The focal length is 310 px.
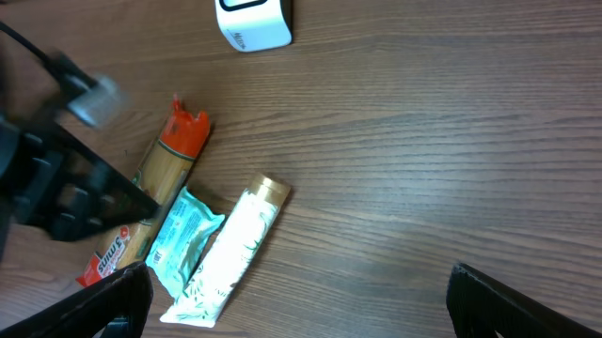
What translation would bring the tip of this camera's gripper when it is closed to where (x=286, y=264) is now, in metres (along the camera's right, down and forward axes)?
(-0.014, 0.084, 0.281)

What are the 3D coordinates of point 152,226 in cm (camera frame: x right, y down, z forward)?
(-19.8, 8.1, 41.4)

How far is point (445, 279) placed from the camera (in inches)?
12.44

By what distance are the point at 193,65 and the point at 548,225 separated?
1.628 ft

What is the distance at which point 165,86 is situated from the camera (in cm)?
48.8

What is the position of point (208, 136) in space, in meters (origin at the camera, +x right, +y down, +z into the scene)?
(-0.131, -0.045, 0.444)

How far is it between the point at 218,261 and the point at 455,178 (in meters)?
0.28

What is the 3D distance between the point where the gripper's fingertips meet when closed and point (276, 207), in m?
0.27

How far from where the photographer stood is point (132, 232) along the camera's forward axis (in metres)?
0.41

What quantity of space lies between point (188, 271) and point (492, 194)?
1.240 ft

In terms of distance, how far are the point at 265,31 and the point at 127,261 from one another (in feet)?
1.18

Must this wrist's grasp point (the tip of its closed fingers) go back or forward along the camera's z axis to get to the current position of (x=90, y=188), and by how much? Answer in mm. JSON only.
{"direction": "forward", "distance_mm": 150}

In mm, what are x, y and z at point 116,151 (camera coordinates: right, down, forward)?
(-301, -27, 501)

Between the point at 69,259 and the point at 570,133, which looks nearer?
the point at 570,133

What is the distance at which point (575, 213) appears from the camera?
0.945ft

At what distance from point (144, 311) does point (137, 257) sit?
378mm

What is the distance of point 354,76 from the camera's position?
0.38 metres

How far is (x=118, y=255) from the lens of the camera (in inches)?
16.16

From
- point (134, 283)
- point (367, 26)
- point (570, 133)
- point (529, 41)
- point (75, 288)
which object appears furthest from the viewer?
point (75, 288)

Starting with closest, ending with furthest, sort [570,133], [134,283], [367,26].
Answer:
1. [134,283]
2. [570,133]
3. [367,26]

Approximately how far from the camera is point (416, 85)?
0.36 m

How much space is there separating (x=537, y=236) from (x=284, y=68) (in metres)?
0.35

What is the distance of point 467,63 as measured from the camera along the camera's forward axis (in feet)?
1.12

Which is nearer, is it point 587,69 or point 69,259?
point 587,69

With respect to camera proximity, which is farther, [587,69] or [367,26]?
[367,26]

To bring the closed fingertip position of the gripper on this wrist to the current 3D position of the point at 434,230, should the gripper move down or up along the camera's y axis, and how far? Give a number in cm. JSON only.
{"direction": "down", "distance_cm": 3.3}

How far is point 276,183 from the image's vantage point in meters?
0.36
